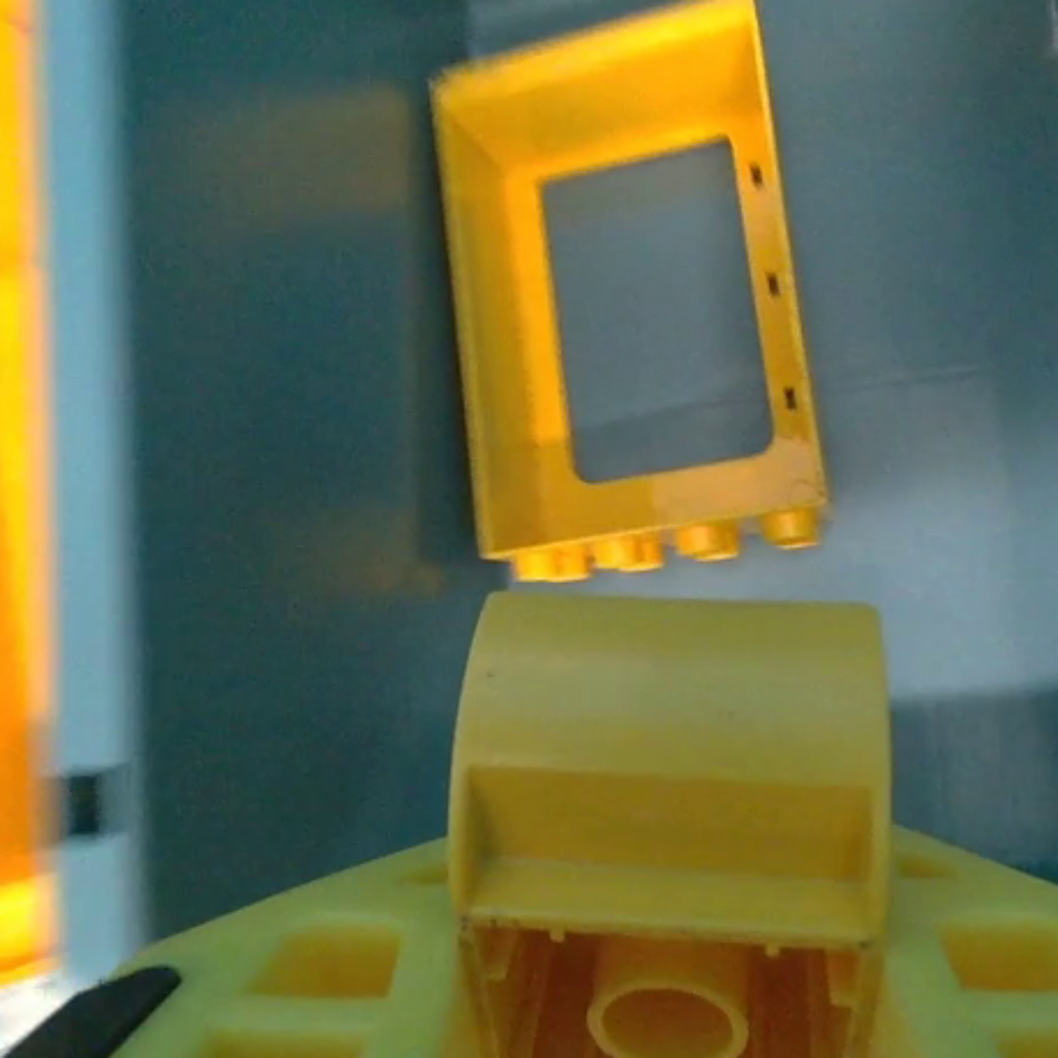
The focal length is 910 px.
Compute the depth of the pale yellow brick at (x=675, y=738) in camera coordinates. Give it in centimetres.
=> I'd estimate 6.7 cm.
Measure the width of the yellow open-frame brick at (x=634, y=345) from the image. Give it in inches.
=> Just about 2.7 in.
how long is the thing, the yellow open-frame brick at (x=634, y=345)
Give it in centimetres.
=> It measures roughly 10.2 cm.
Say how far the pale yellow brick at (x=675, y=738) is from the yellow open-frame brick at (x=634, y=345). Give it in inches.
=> Looks like 5.6 in.
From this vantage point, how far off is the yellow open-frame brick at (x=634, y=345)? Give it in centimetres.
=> About 19.6 cm.
